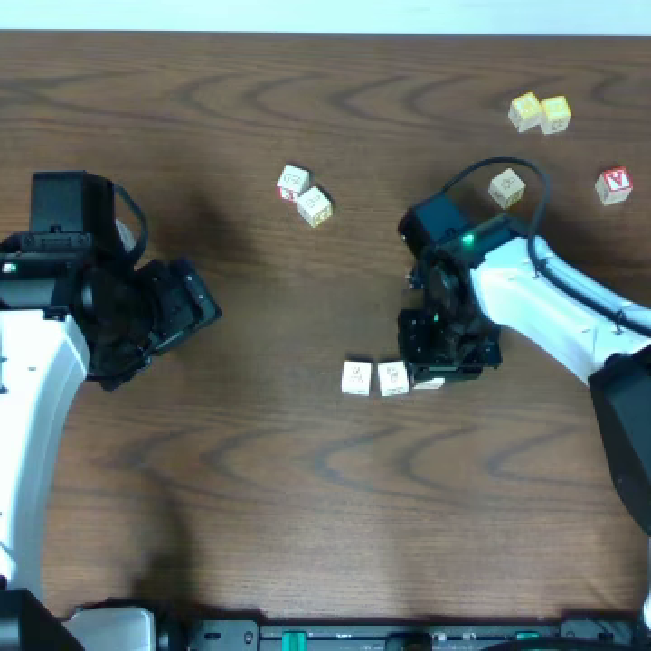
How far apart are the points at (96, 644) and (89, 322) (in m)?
0.22
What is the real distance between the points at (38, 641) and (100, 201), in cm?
32.9
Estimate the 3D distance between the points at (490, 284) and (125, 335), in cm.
29.1
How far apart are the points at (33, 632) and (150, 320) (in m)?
0.32
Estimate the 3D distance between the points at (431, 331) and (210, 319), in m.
0.22
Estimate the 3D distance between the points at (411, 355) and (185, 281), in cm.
23.5
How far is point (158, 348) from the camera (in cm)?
70.7
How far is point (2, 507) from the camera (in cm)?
43.4
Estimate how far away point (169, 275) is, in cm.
70.5
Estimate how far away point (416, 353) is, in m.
0.82
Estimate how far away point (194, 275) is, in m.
0.72
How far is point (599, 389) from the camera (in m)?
0.50
